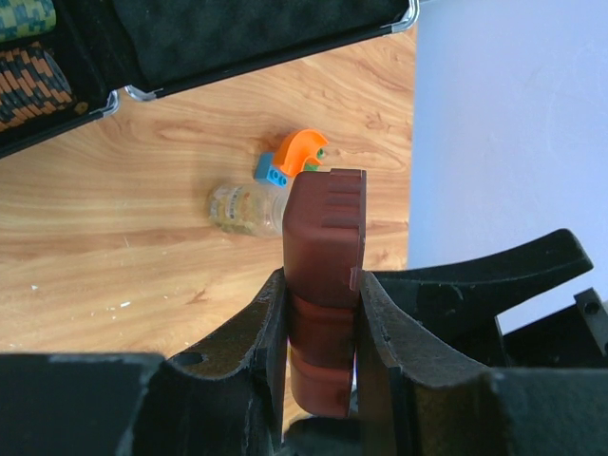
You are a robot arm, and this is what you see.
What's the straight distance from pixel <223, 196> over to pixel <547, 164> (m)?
Around 0.596 m.
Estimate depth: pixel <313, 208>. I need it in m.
Around 0.113 m.
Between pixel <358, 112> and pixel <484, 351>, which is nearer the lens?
Pixel <484, 351>.
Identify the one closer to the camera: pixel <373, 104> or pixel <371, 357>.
Pixel <371, 357>.
